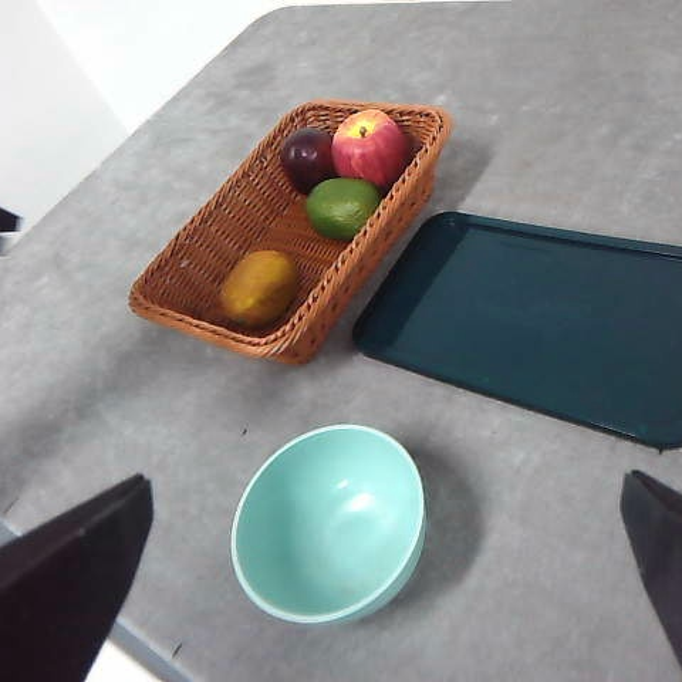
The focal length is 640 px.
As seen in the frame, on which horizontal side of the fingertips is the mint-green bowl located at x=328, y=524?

left

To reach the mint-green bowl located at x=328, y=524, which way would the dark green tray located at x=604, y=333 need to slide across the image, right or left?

left

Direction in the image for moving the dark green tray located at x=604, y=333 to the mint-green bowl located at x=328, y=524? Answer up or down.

down

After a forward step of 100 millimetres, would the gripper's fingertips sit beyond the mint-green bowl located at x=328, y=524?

no

